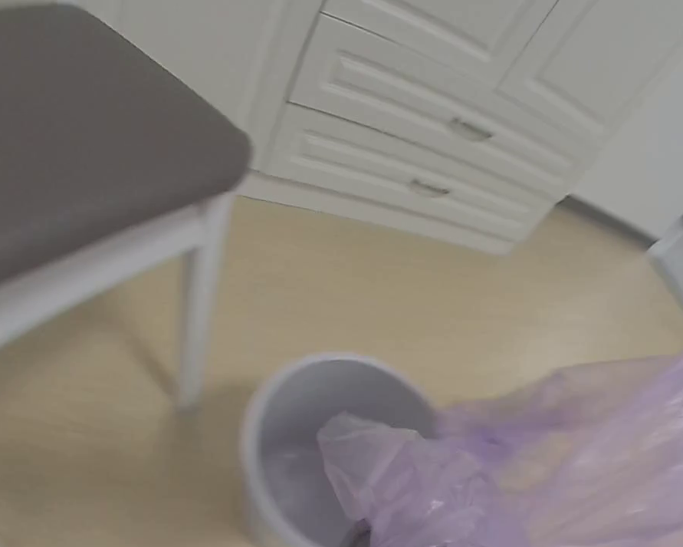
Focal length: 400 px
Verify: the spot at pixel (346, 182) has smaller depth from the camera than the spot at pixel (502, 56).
No.
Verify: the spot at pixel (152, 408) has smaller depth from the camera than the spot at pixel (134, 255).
No.
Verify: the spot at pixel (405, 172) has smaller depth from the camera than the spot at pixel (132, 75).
No.
